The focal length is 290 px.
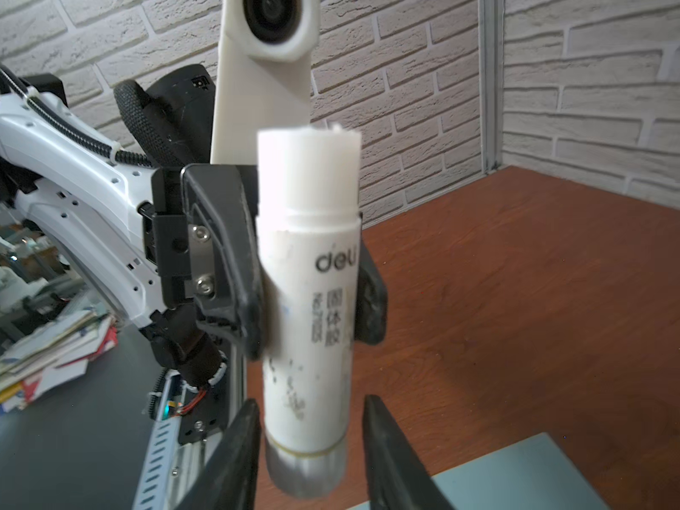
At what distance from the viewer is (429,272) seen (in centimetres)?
51.9

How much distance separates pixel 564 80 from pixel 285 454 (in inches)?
30.29

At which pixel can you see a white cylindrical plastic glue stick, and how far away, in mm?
(308,318), 62 mm

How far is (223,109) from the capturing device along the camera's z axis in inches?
4.75

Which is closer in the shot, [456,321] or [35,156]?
[35,156]

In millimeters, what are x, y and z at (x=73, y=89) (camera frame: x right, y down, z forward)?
(-491, -286, 472)

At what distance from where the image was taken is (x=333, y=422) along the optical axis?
0.07m

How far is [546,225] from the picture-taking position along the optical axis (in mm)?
538

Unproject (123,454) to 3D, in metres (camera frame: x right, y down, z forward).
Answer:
(-0.303, 0.261, 0.376)

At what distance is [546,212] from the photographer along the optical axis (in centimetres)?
56.8

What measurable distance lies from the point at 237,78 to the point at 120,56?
57.3cm

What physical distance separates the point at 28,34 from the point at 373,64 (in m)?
0.63

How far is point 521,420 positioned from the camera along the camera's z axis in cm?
31.1

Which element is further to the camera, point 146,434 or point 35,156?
point 146,434

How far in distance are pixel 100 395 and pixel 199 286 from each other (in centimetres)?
56.5

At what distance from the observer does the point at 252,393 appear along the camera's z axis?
41.3 cm

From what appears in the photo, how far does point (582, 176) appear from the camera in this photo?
0.63 metres

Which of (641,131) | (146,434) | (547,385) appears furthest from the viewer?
(641,131)
